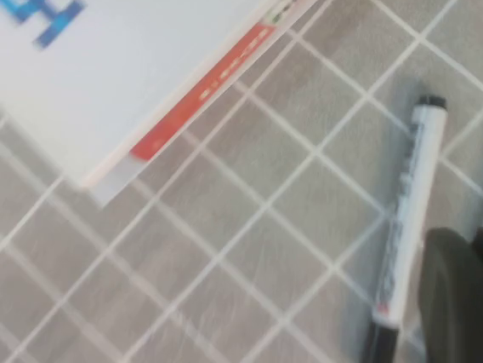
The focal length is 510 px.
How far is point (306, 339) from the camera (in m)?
0.267
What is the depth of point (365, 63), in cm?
26.5
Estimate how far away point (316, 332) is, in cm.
26.6
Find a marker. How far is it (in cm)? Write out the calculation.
Pixel: (429, 115)
Edge pixels: (391, 227), (421, 233)
Size in the image = √((421 − 391)² + (233 − 227)²) = 31 px
Physical size ≈ 1.5 cm
Distance from the camera = focal length × physical size ÷ size in the image = 510 × 1.5 ÷ 31 = 24.7 cm
